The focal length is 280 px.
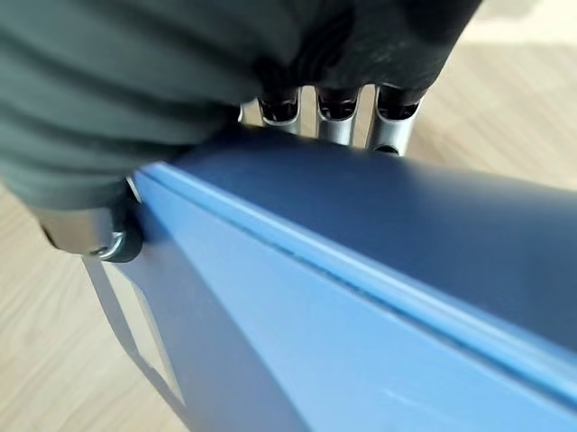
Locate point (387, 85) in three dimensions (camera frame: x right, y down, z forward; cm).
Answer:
(3.4, -4.4, 8.5)

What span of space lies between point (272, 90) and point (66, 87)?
0.158ft

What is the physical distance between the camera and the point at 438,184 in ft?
0.220

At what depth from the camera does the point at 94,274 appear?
0.552ft

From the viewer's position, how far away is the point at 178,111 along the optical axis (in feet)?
0.219

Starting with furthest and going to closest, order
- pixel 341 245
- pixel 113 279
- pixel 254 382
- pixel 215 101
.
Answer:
pixel 113 279
pixel 254 382
pixel 215 101
pixel 341 245

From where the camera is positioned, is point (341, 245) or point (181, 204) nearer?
point (341, 245)

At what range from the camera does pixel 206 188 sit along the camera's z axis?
6.6 cm

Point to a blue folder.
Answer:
[379,298]

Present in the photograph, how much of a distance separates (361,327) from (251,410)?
7.8 centimetres

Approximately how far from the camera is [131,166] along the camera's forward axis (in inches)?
2.87

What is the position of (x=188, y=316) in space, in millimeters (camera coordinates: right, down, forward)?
(-32, 34, 108)

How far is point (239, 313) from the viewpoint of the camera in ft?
0.258

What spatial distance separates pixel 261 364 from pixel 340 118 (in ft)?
0.323

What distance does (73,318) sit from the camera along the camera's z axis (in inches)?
11.44

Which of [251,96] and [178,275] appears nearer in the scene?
[251,96]

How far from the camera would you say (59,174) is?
68 mm

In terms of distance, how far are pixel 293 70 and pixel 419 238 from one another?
0.170 feet
